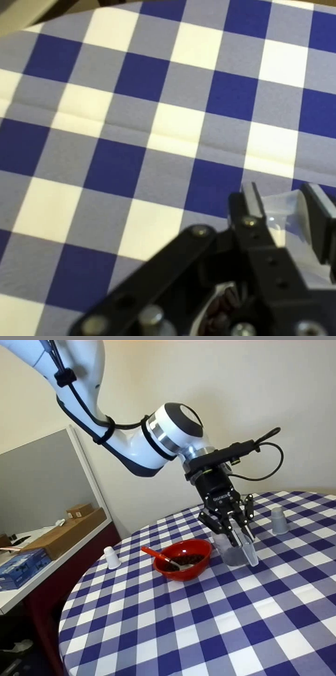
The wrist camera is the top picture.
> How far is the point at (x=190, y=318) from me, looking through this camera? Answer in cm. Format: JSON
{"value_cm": 11.3}
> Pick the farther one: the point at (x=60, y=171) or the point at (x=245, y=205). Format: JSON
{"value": "point at (x=60, y=171)"}
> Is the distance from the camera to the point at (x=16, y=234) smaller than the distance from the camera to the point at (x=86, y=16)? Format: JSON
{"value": true}
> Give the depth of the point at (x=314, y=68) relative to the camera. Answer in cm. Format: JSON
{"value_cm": 30.0}
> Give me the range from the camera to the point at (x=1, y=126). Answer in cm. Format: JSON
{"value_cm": 31.1}
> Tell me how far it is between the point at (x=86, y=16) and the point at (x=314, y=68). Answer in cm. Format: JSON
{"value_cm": 22.1}
